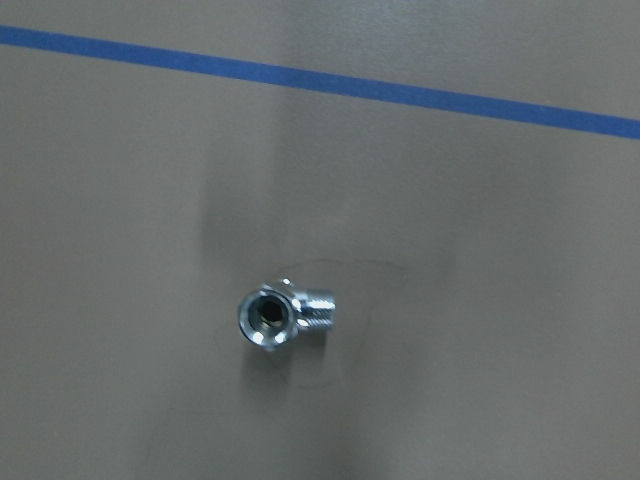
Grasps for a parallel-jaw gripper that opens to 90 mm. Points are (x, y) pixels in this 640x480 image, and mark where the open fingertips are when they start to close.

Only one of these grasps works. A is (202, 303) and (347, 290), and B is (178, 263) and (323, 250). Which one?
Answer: A

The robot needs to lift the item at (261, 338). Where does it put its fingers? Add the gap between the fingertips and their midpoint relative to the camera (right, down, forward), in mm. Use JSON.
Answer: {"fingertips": [[237, 275], [316, 339]], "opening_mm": 49, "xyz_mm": [-21, 33, 222]}

